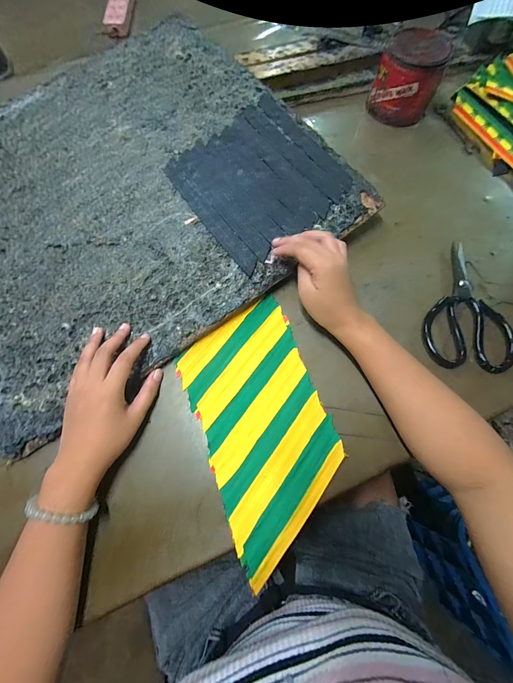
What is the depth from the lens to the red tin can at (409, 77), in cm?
47.9
